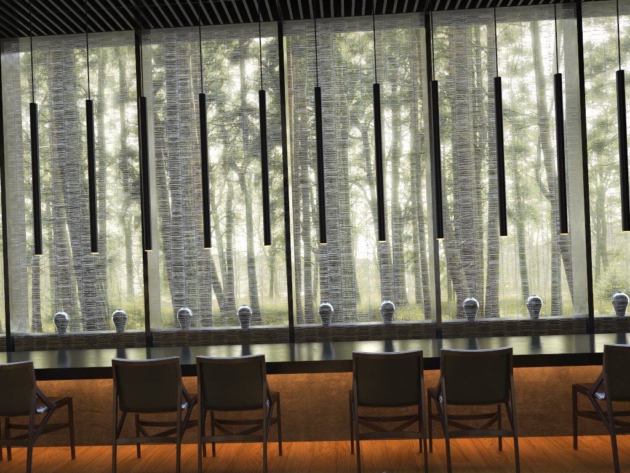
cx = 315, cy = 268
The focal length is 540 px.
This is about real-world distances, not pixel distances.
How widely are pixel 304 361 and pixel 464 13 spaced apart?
156 inches

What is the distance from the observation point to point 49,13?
535cm

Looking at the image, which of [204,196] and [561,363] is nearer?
[561,363]

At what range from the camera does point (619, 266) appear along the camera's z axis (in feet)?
17.9

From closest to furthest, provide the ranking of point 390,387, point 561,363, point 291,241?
point 390,387 → point 561,363 → point 291,241

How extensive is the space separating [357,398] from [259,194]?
2780 millimetres

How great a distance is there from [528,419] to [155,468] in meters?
2.85

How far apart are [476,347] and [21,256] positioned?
15.4 feet

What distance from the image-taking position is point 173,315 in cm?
571

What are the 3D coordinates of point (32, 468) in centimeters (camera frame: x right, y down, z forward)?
(-206, 146, 398)

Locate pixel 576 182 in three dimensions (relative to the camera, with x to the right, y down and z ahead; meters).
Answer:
(2.63, -0.87, 5.49)

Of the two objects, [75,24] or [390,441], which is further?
[75,24]

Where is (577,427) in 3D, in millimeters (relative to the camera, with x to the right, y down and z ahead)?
(1892, 1145, 3928)

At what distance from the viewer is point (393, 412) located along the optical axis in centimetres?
433

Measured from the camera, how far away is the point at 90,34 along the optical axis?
225 inches

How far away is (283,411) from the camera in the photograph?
437 cm

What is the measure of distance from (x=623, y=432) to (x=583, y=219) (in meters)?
2.61

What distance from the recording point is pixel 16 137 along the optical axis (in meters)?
5.80

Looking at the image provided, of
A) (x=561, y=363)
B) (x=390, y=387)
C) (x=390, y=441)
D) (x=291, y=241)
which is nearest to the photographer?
(x=390, y=387)

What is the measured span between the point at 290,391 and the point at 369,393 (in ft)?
3.14

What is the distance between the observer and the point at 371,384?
3.59 meters

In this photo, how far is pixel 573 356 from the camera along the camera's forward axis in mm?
3923

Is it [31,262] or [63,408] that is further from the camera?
[31,262]
